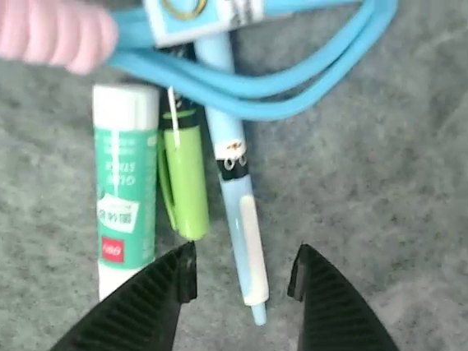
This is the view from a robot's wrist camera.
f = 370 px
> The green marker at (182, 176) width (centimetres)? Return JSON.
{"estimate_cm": 1.6}
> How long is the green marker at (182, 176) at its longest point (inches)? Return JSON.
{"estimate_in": 2.1}
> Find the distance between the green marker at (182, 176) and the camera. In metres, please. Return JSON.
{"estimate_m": 0.130}
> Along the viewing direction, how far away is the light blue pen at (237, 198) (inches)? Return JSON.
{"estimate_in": 5.2}
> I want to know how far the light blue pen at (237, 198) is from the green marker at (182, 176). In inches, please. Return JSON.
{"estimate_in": 0.8}
